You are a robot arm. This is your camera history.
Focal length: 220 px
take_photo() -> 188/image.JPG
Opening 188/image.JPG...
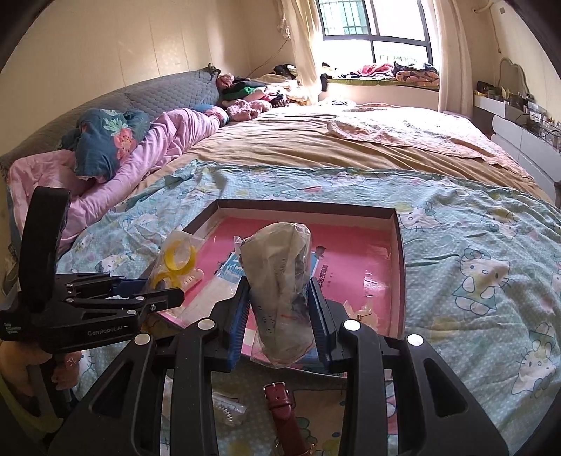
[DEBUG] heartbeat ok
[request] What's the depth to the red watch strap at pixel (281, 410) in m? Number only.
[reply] 0.104
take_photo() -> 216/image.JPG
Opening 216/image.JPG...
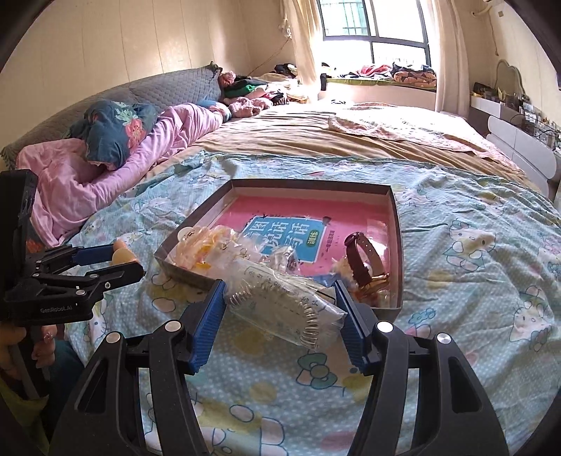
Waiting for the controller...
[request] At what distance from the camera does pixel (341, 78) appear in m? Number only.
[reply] 2.152
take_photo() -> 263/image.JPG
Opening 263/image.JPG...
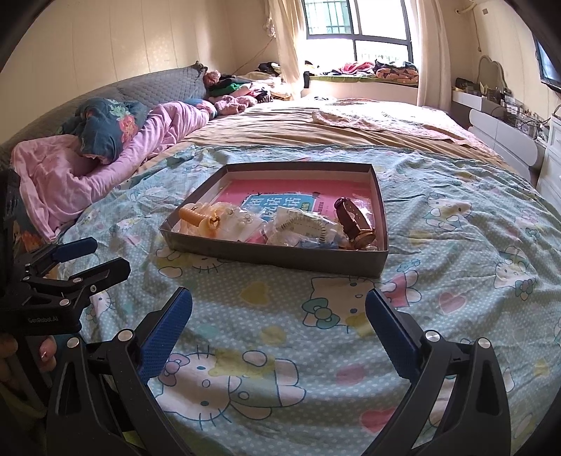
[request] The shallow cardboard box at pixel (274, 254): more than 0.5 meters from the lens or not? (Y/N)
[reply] N
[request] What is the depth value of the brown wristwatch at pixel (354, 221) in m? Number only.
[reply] 0.232
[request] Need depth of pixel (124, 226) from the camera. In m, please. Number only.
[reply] 0.356
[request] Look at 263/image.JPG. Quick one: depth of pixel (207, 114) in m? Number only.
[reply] 1.235
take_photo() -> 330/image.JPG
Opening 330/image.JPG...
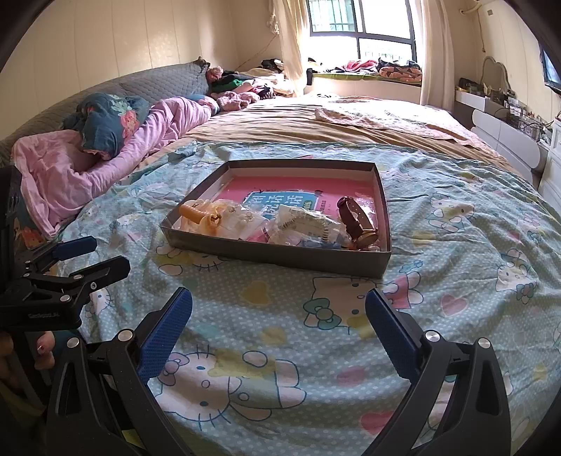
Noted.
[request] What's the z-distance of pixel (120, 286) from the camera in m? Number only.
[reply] 0.232
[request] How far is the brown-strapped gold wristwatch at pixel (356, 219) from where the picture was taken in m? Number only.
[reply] 0.235
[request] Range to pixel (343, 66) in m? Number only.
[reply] 2.166
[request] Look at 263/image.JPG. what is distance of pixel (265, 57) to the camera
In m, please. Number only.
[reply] 2.142
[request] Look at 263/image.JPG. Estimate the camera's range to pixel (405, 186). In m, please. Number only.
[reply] 0.348
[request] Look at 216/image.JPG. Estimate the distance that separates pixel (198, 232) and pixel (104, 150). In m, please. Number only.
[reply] 0.518
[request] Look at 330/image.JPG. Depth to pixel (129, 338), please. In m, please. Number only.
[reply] 0.060
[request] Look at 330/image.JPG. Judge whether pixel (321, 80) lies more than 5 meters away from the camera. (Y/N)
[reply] N
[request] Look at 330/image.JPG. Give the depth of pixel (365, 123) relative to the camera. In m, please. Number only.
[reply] 0.684
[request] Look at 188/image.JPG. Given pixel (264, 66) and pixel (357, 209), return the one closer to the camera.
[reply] pixel (357, 209)
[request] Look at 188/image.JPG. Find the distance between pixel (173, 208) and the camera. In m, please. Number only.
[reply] 0.476
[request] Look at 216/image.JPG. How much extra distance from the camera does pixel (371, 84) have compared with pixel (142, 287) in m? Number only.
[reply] 1.769
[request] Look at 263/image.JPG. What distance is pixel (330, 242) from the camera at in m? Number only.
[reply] 0.229
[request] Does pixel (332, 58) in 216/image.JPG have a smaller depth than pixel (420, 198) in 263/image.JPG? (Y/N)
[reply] N
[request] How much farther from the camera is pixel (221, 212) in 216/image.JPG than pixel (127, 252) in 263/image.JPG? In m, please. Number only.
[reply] 0.104
